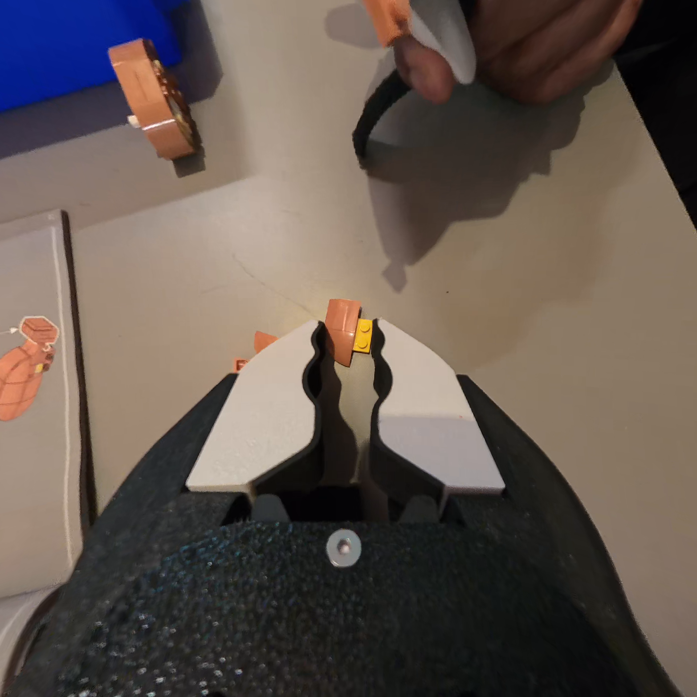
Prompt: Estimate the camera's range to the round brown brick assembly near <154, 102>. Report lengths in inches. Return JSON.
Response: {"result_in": 5.4}

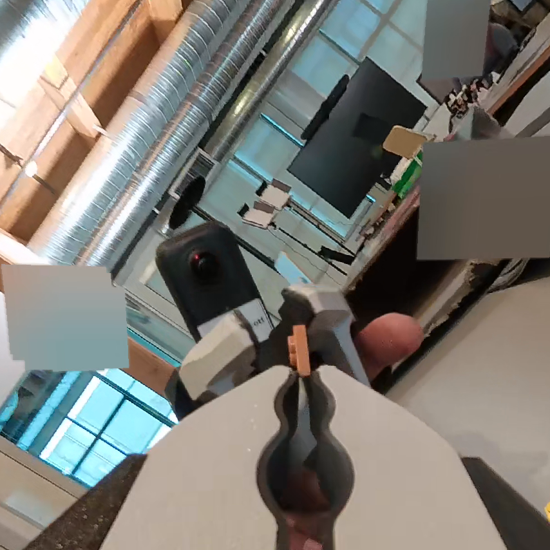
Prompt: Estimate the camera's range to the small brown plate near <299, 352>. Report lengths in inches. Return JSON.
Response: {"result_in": 5.6}

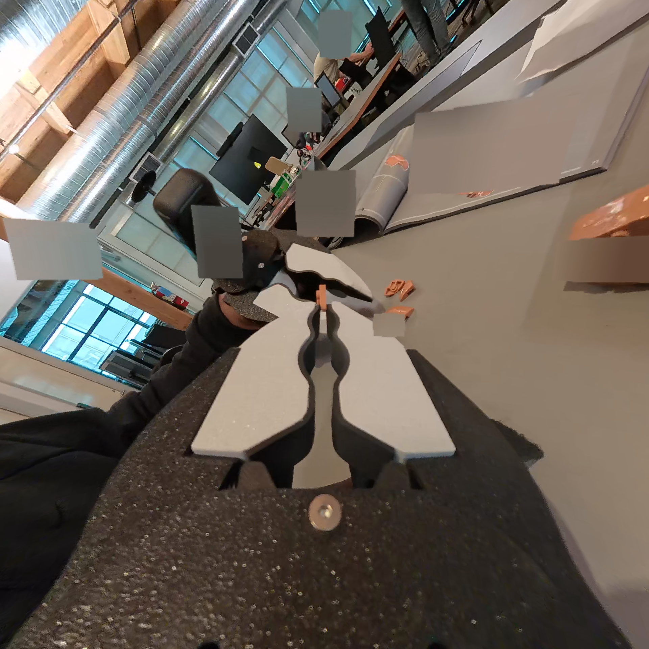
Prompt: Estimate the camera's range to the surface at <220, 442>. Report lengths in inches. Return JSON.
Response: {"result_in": 2.6}

